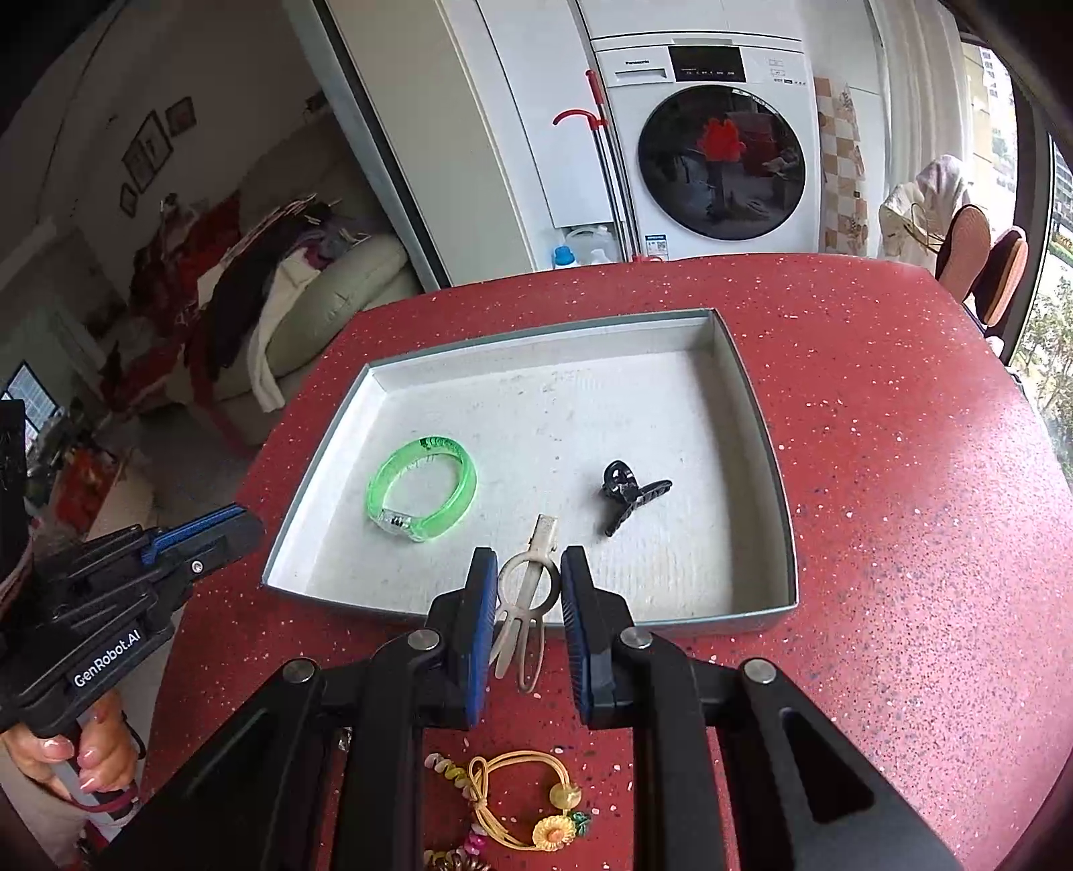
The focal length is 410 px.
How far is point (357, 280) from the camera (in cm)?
87.6
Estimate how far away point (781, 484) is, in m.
0.16
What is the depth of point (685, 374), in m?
0.27
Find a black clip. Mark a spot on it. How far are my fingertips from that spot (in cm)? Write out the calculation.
Where the fingertips would meet: pixel (528, 571), depth ≈ 12.9 cm
Black clip: pixel (620, 485), depth ≈ 20.8 cm
Forward = object depth − fingertip depth = 20.8 − 12.9 = 7.9 cm
Right of the fingertips ≈ 4.8 cm
Down from the fingertips ≈ -2.2 cm
Total distance = √(forward² + right² + down²) = √(7.9² + 4.8² + (-2.2)²) = 9.5 cm
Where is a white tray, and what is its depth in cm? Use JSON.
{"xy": [650, 391], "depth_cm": 26.6}
